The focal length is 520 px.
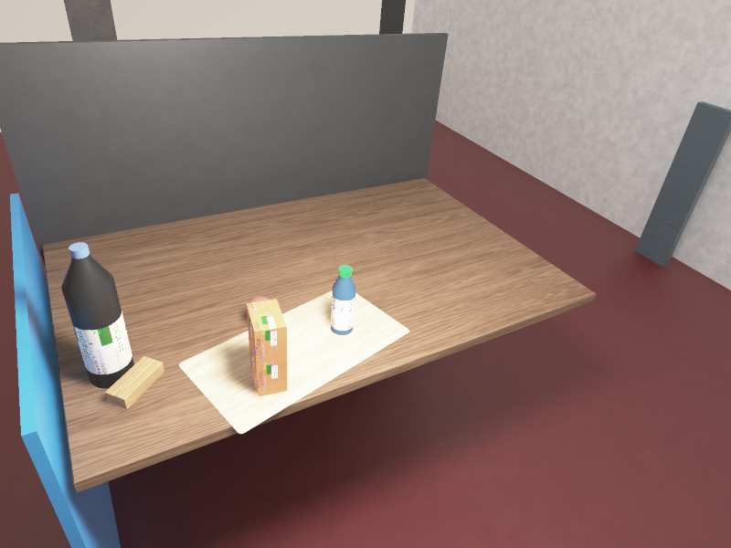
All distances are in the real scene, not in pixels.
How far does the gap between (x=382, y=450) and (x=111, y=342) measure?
134.2 centimetres

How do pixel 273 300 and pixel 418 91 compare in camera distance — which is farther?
pixel 418 91

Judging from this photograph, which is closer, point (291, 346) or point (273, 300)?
point (273, 300)

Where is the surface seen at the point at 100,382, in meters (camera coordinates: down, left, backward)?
(0.218, 0.533, -1.052)

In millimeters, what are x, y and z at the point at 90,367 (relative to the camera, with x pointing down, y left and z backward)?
(185, 543, -1033)

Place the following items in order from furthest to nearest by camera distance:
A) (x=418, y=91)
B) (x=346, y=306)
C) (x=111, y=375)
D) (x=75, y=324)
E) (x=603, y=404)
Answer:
(x=603, y=404) > (x=418, y=91) > (x=346, y=306) > (x=111, y=375) > (x=75, y=324)

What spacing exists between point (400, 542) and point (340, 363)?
0.96 metres

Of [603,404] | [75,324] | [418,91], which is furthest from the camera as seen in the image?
[603,404]

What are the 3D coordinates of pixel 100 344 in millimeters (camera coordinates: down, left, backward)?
(136, 508, -1000)

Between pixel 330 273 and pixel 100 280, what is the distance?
2.117 ft

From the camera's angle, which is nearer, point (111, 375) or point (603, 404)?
point (111, 375)

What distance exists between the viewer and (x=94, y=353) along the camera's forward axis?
1009 millimetres

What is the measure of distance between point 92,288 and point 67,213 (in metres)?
0.67

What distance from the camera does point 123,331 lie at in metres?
1.04

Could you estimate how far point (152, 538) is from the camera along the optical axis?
1.73 meters

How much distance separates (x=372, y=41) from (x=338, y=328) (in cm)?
96.9

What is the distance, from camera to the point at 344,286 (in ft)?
3.87

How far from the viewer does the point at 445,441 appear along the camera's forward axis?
214.9 cm

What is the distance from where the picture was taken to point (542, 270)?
5.127 feet

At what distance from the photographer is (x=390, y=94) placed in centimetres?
179.6

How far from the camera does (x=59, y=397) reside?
115.4 centimetres

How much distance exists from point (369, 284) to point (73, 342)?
727 mm

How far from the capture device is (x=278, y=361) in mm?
1036
